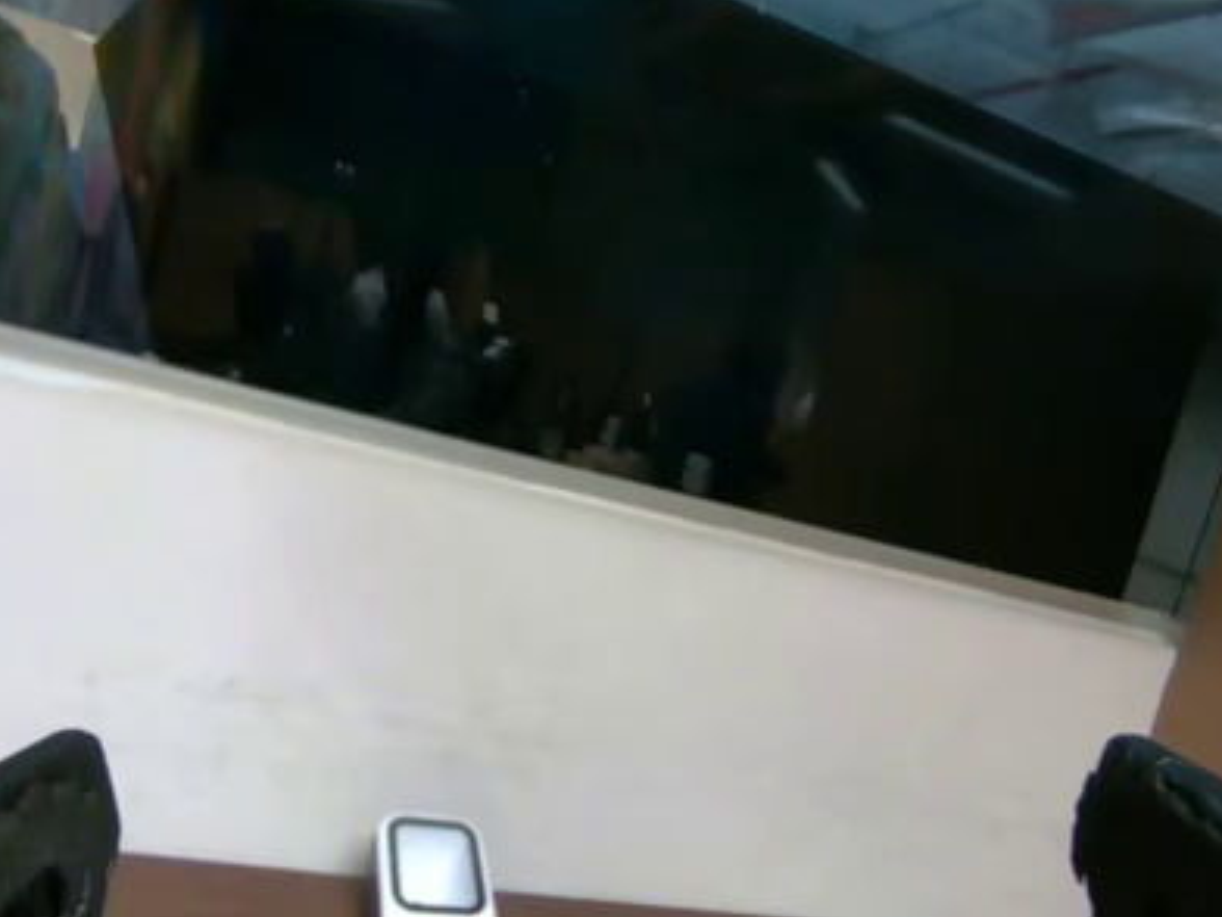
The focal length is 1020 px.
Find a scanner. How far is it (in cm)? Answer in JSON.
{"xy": [434, 915], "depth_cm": 72.5}
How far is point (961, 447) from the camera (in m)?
1.03
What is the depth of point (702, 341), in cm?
92.1
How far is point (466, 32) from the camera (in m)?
0.82
